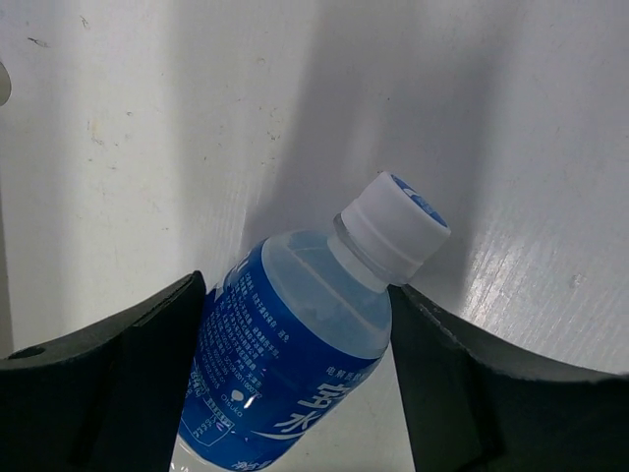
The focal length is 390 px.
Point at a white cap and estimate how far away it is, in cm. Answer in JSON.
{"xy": [393, 224], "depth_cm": 11.3}
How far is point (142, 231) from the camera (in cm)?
19.0
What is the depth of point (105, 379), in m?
0.08
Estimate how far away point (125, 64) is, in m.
0.17
